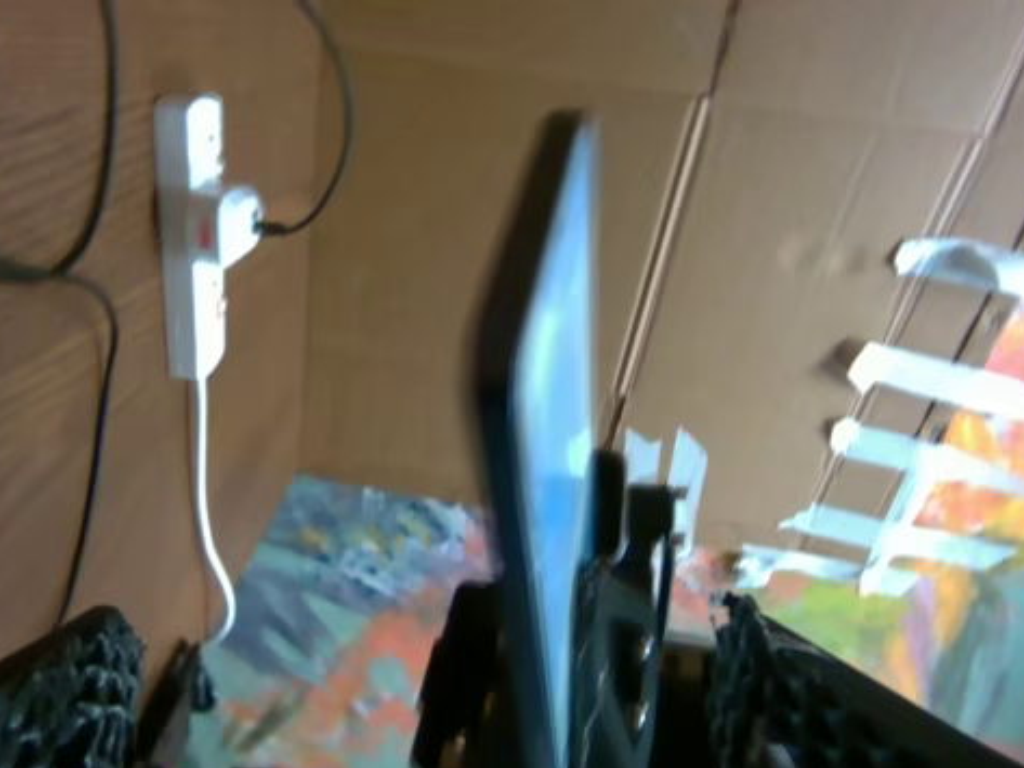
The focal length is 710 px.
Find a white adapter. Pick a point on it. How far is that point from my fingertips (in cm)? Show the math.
Where the fingertips would meet: pixel (425, 639), depth ≈ 9.5 cm
White adapter: pixel (206, 213), depth ≈ 47.1 cm
Ahead = object depth − fingertip depth = 47.1 − 9.5 = 37.6 cm
Right of the fingertips ≈ -15.1 cm
Down from the fingertips ≈ -15.3 cm
Total distance = √(ahead² + right² + down²) = √(37.6² + (-15.1)² + (-15.3)²) = 43.3 cm
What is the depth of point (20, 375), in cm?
36.6
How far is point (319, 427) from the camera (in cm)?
103.5
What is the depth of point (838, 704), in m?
0.067
